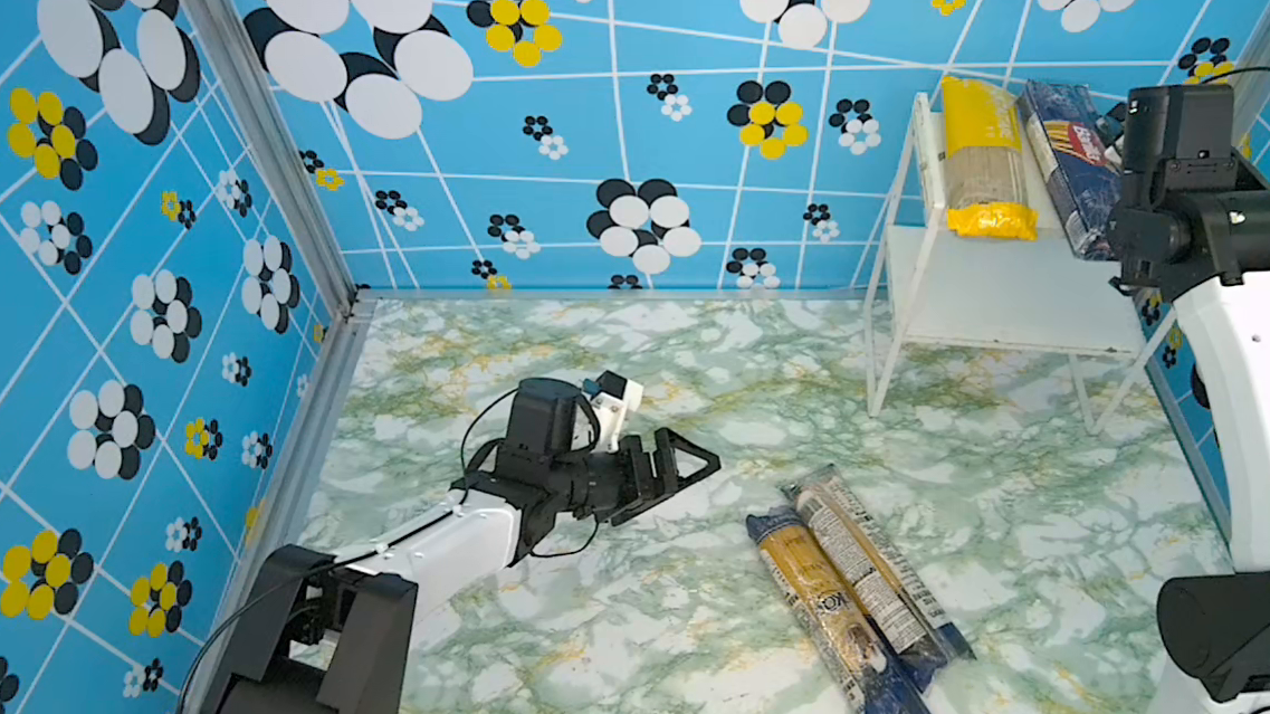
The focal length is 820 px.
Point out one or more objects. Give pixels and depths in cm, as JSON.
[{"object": "clear striped spaghetti bag", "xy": [916, 626], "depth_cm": 87.4}, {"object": "dark blue clear spaghetti bag", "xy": [895, 706], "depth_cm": 81.7}]
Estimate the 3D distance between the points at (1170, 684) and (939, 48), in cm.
71.6
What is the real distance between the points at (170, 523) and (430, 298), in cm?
46.9
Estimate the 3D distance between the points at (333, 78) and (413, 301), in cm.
34.1
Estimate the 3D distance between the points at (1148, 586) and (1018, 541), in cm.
14.6
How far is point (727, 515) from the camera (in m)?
0.993
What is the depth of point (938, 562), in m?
0.957
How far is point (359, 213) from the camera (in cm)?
115.3
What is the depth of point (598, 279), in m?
1.246
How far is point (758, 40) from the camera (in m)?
0.970
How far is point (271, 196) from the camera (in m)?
1.079
